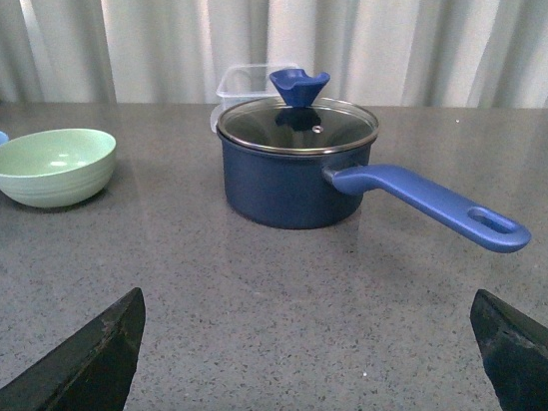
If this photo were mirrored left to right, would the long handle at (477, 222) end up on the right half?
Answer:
No
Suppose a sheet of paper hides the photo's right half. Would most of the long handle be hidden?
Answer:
Yes
